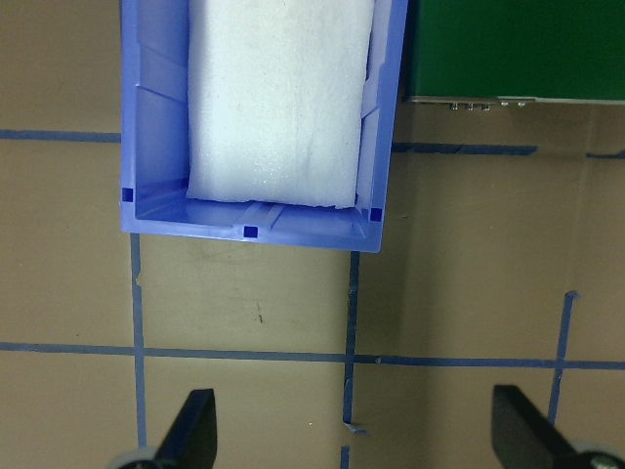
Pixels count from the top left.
**Report the depth value at the spot at (345, 245). (Unit: m) Round it.**
It's 0.35 m away.

**how far away is the spot at (53, 43) from the camera in this shot
(Unit: m) Round it.**
Approximately 0.46 m.

**Give me the range from the camera to the spot at (196, 365). (Unit: m) Round it.**
About 0.52 m.

**For this image, determine the depth of the spot at (119, 385). (Unit: m) Round it.**
It's about 0.53 m away.

